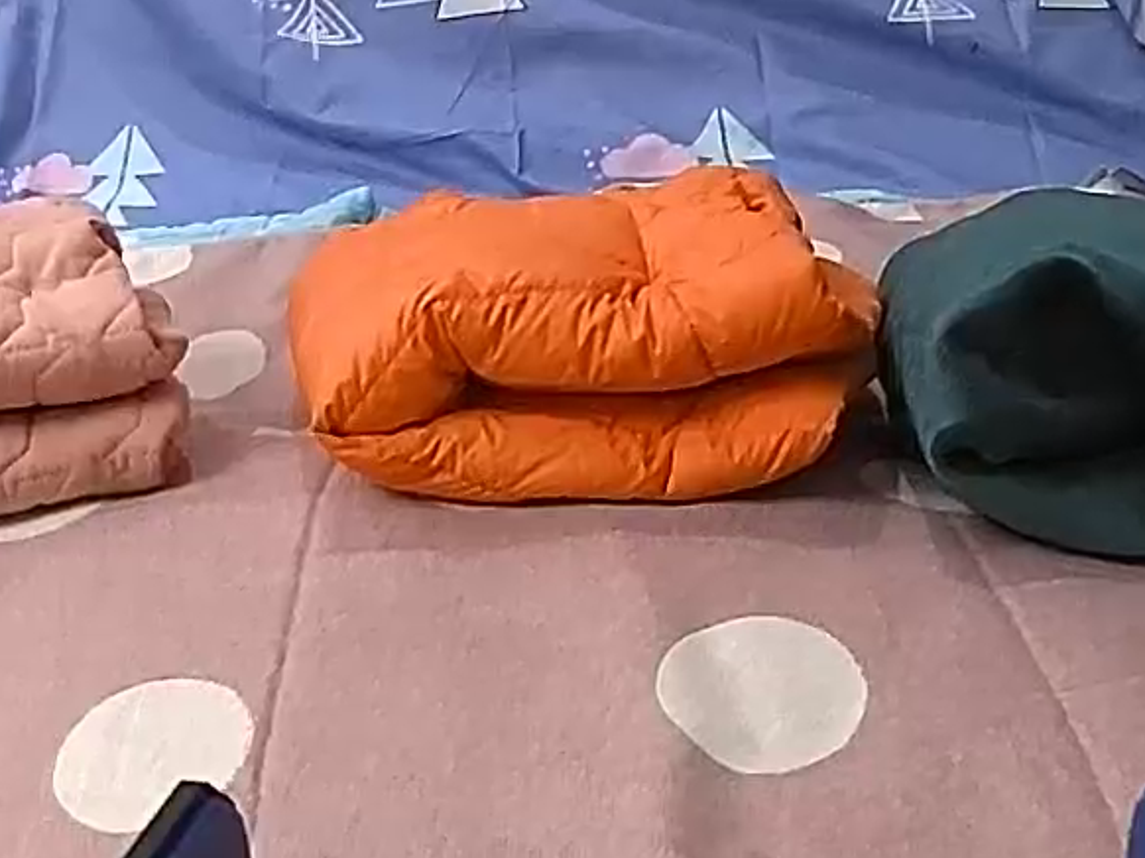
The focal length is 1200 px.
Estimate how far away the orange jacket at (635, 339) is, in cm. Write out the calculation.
True size: about 24.0 cm
Edges: (298, 374), (873, 315)
Size in the image = sqrt((873 - 298)^2 + (374 - 315)^2) = 578 px
Distance = focal length * true size / size in the image = 1200 * 24.0 / 578 = 49.8 cm
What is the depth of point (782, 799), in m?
0.352
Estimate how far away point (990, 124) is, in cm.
112.1
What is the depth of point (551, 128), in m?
1.098
